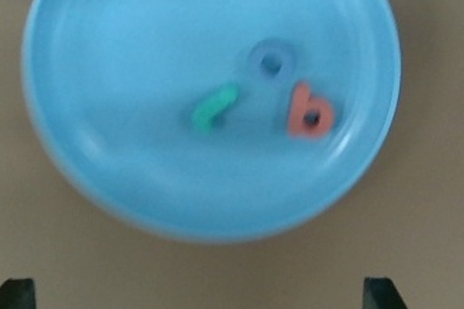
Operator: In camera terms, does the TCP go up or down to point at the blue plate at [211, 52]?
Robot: Up, in its own frame.
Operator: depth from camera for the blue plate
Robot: 30.5 centimetres.
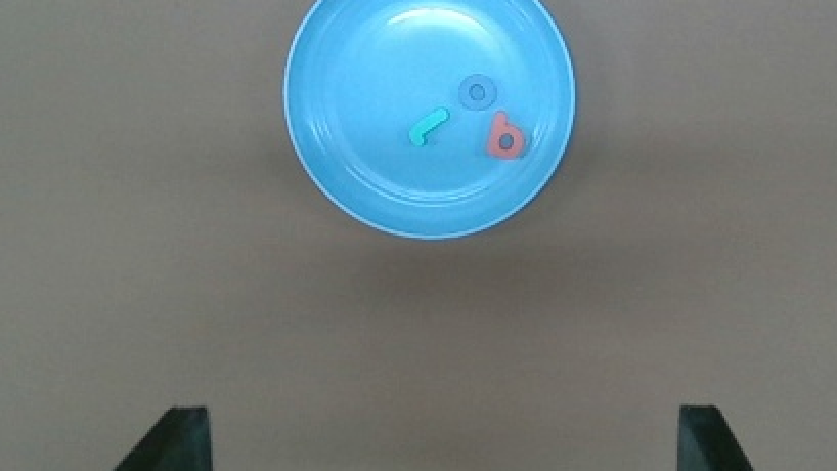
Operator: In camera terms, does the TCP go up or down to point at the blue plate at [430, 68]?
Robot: Up, in its own frame.
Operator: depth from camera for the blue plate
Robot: 55.4 centimetres.
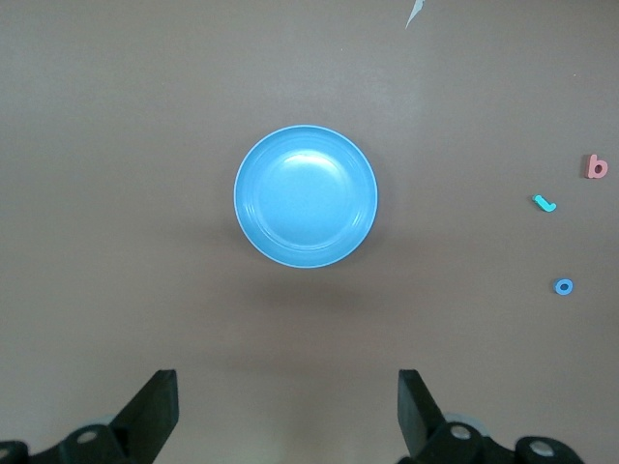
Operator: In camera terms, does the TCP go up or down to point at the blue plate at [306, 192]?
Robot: Up, in its own frame.
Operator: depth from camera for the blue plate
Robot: 53.1 centimetres.
